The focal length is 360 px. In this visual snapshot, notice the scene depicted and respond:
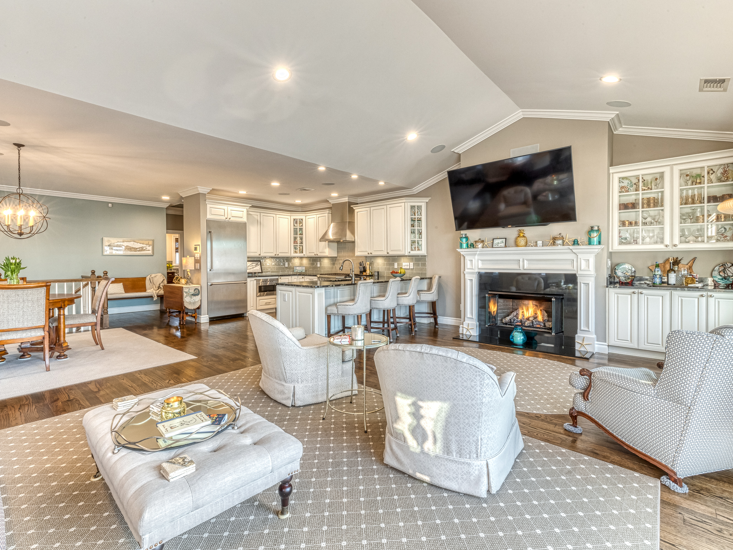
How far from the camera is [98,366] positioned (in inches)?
167

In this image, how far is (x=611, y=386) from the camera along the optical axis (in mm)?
2382

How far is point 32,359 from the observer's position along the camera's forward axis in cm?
466

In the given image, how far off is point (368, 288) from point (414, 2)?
11.1 ft

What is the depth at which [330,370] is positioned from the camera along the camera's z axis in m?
3.16

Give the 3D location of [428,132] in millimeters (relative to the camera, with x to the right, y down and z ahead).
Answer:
(897, -2080, 5263)

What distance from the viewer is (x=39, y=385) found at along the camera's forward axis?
3.62 meters

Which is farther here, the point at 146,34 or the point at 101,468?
the point at 146,34

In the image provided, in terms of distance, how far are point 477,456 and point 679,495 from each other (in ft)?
3.67

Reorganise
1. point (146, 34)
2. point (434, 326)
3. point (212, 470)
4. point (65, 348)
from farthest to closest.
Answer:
point (434, 326), point (65, 348), point (146, 34), point (212, 470)

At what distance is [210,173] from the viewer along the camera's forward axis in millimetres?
5972

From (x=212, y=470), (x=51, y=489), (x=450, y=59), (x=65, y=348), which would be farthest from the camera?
(x=65, y=348)

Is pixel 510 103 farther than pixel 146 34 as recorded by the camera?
Yes

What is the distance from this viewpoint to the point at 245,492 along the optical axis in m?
1.54

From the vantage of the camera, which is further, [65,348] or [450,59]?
[65,348]

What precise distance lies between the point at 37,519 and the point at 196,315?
5.94m

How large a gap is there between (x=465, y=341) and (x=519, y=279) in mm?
1237

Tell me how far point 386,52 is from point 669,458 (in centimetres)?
384

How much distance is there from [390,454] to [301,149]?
414 centimetres

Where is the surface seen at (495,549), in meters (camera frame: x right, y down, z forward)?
(0.56, 1.19, 1.58)

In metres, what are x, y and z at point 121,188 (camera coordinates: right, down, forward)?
(-5.02, -1.77, 7.25)

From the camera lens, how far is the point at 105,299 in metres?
5.79

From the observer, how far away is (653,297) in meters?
4.52
